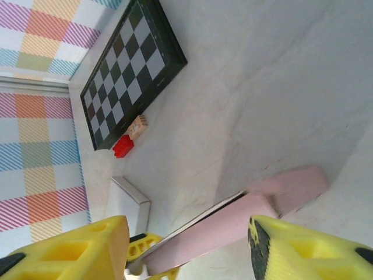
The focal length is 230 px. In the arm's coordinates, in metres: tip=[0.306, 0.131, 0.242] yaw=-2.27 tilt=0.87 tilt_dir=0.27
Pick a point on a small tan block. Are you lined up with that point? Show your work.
Small tan block: at (139, 125)
Going straight down, the gripper lands at: (331, 168)
Gap right in the image ≈ -0.357 m
Gap up in the image ≈ 0.066 m
Image right, in the arm's axes = (cos(yaw), sin(yaw)) = (cos(-2.27), sin(-2.27)) = (-0.644, -0.765)
Image up, in the arm's axes = (-sin(yaw), cos(yaw)) = (0.765, -0.644)
Move = gap right · image right + gap up · image up = -0.357 · (-0.644, -0.765) + 0.066 · (0.765, -0.644) = (0.280, 0.231) m
New position = tip + move = (0.306, 0.131) + (0.280, 0.231) = (0.586, 0.362) m
Length of the move = √(0.280² + 0.231²) = 0.363 m
Lined up (within 0.02 m)? 0.363 ≥ 0.02, so no
